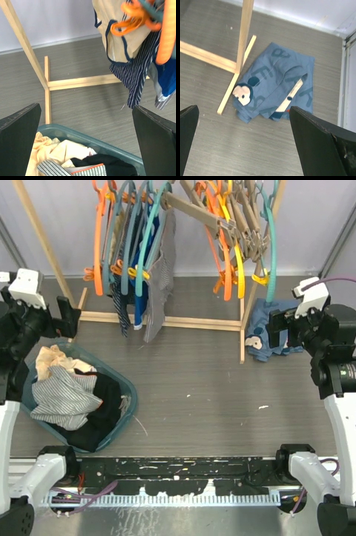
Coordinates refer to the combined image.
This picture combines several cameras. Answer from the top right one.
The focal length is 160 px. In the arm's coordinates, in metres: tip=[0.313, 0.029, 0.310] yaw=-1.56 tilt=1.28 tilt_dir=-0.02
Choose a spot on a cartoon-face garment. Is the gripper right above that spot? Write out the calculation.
Cartoon-face garment: at (275, 79)
Spot straight below the gripper: (232, 140)
Gap right in the picture ≈ 0.117 m
Gap up in the picture ≈ 0.164 m
Picture right, in the arm's axes = (cos(yaw), sin(yaw)) = (cos(-1.56), sin(-1.56)) = (0.011, -1.000)
Picture up, in the arm's axes = (-sin(yaw), cos(yaw)) = (1.000, 0.011)
Move = gap right × picture right + gap up × picture up = 0.117 × (0.011, -1.000) + 0.164 × (1.000, 0.011) = (0.165, -0.115) m
Target = tip + move = (0.313, 0.029) + (0.165, -0.115) = (0.478, -0.086) m
Length of the move = √(0.165² + (-0.115)²) = 0.201 m
Lined up (within 0.02 m)? 0.201 ≥ 0.02, so no
